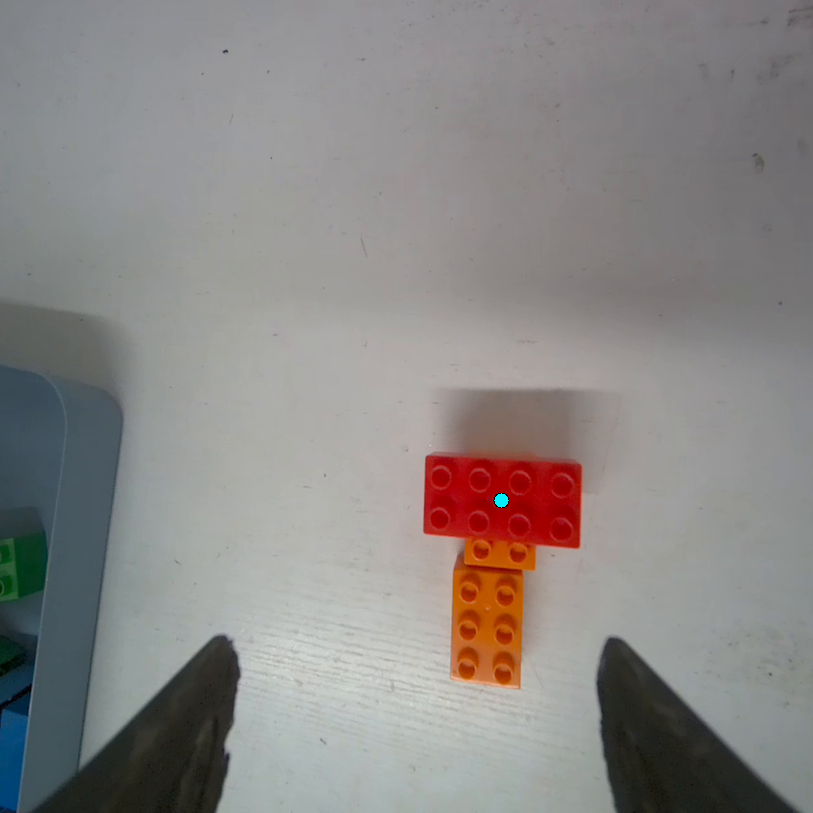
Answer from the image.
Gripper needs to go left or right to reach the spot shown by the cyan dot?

right

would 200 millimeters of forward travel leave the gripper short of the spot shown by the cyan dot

no

